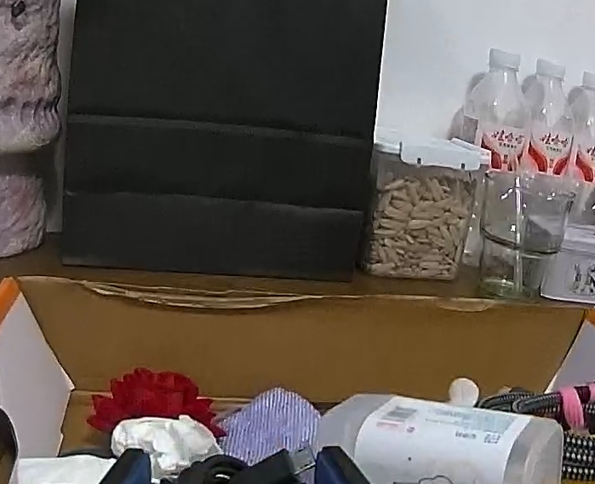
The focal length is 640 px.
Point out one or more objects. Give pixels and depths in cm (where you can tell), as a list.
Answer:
- black paper bag (224, 94): 51.5 cm
- clear plastic bottle (454, 443)
- red fabric flower (156, 400): 27.9 cm
- glass (522, 239)

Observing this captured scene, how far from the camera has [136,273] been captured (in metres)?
0.527

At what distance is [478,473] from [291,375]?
0.164m

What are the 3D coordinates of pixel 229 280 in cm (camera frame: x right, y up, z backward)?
(-5.7, -3.3, -53.5)

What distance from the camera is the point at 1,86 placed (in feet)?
1.536

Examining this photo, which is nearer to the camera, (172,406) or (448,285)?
(172,406)

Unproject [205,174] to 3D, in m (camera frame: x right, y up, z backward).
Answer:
(-0.076, 0.057, -0.527)

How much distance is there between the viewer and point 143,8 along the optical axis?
486mm

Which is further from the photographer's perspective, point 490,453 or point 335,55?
point 335,55

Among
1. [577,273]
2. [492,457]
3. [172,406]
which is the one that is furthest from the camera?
[577,273]

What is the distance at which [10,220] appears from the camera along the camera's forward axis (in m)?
0.519

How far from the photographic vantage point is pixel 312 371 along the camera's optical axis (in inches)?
13.34

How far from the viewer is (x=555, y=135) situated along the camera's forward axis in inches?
25.32

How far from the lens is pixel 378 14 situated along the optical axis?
506mm

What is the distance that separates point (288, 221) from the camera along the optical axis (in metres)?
0.545

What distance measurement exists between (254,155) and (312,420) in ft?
0.914

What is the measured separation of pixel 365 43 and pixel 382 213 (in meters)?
0.151

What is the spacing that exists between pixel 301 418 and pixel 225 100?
29.9cm
